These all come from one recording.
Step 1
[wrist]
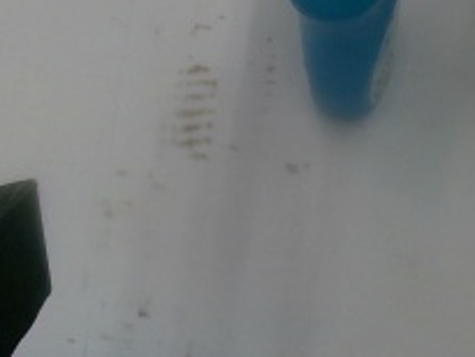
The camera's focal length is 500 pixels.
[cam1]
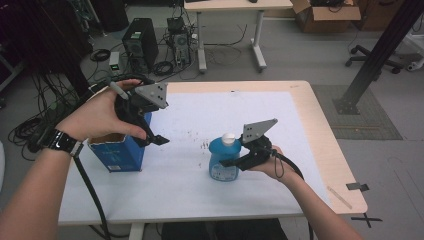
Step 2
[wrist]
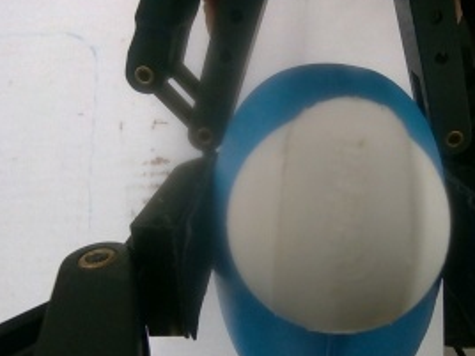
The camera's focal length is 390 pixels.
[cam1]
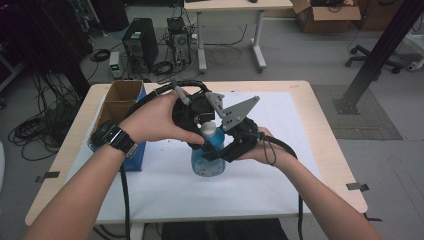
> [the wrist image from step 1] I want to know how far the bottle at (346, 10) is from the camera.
Estimated at 20.3 centimetres.
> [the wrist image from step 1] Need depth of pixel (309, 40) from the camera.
Roughly 23.8 centimetres from the viewpoint.
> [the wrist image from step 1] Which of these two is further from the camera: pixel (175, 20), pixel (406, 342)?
Pixel (175, 20) is further.
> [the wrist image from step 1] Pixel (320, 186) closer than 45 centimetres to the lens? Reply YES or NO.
YES
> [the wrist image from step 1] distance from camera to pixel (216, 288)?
34.1 centimetres, roughly.
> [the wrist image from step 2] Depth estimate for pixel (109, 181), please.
I'd say 35.0 centimetres.
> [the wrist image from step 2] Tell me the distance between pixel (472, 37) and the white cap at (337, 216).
approx 8.1 centimetres
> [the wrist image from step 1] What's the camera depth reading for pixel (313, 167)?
About 34.4 centimetres.
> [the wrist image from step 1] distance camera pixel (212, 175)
It's 35.7 centimetres away.
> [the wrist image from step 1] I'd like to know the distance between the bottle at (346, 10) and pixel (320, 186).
I get 15.6 centimetres.
